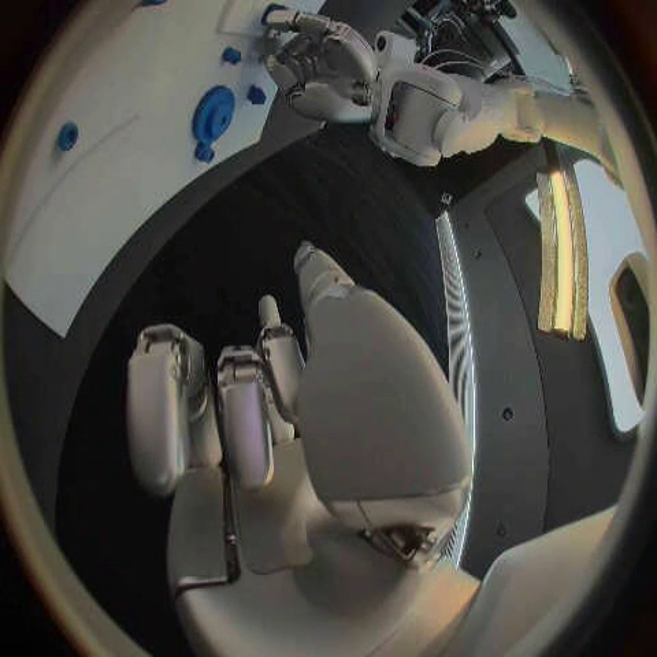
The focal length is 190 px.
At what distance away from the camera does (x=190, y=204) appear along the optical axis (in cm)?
22.6

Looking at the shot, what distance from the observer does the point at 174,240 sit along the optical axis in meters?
0.23

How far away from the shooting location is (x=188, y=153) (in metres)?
0.14

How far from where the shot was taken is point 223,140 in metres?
0.19
